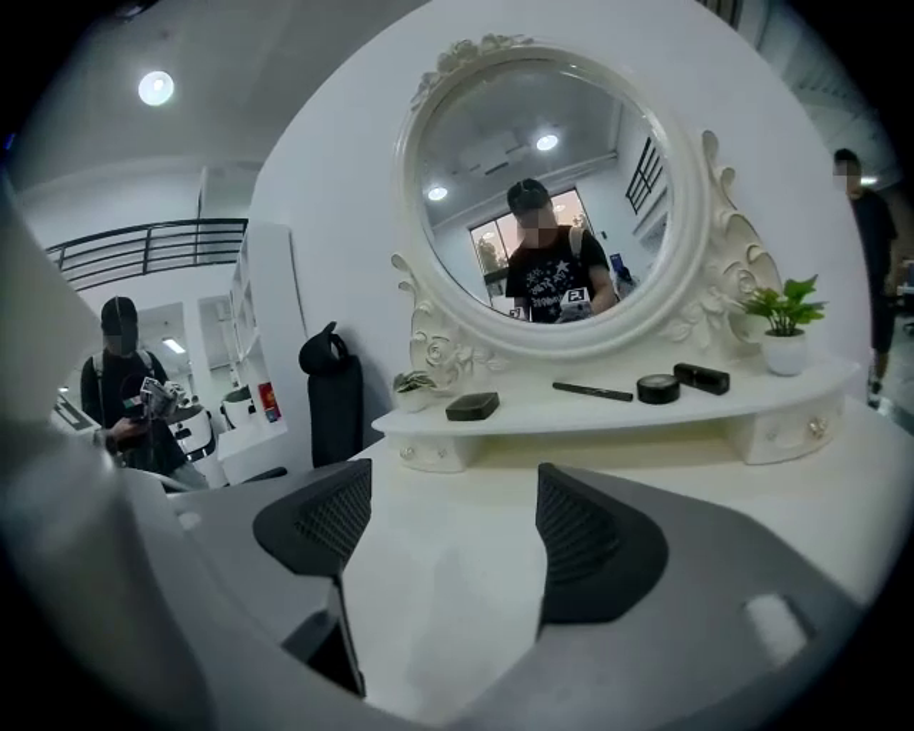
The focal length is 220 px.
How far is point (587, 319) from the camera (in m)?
0.27
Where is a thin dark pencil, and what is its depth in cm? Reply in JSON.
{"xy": [591, 391], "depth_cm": 25.6}
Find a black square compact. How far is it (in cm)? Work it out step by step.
Position in the image: (474, 406)
Endpoints: (445, 409), (498, 405)
Apparent size = √((498 − 445)² + (409 − 405)²) = 53 px
True size ≈ 7.7 cm
Depth = focal length × true size / apparent size = 220 × 7.7 / 53 = 32.0 cm
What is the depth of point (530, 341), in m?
0.32
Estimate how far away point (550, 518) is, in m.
0.07
